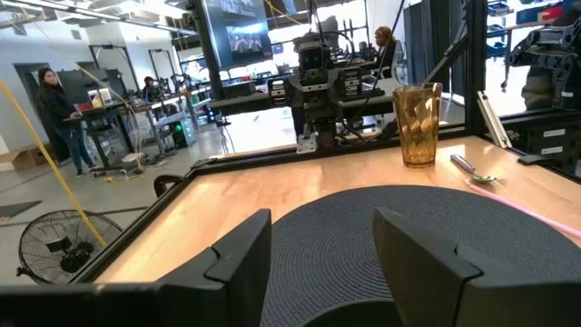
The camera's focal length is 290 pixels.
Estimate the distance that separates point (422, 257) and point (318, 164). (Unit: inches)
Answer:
Around 25.8 inches
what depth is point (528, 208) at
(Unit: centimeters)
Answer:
Around 40.4 centimeters
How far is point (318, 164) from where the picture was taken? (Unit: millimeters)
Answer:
Around 726 millimeters
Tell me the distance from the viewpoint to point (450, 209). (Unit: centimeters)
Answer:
Around 42.7 centimeters
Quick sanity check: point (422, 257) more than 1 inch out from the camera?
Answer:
Yep
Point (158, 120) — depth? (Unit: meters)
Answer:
Around 4.656 meters
